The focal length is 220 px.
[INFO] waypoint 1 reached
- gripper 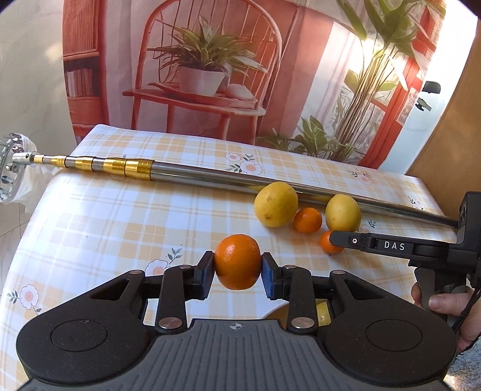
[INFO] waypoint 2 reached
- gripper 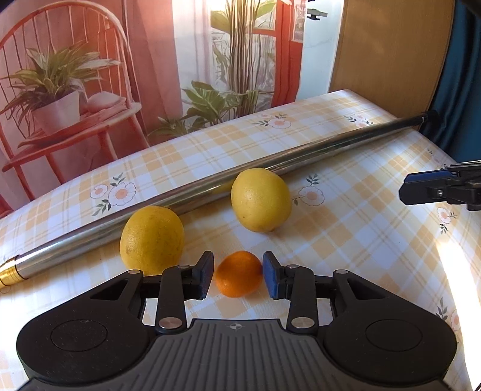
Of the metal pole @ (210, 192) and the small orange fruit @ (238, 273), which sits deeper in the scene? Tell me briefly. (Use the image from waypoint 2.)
The metal pole, by depth.

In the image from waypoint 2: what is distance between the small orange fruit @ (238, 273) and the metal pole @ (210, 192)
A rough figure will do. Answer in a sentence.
It comes to 101 millimetres.

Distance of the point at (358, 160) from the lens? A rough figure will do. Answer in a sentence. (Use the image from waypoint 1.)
I'd say 733 millimetres.

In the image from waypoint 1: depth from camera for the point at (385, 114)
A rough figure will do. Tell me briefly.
Depth: 595 millimetres.

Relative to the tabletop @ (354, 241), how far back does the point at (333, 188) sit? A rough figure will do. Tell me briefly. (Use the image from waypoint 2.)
49 millimetres behind.

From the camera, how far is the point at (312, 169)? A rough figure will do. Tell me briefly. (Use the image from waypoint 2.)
279 millimetres or so.

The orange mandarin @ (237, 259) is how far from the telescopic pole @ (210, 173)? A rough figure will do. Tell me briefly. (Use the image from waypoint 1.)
Close to 189 millimetres.

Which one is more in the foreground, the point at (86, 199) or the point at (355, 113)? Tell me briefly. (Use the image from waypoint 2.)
Looks like the point at (86, 199).

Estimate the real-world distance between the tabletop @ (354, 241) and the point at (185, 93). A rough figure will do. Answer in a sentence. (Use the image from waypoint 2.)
My estimate is 540 millimetres.

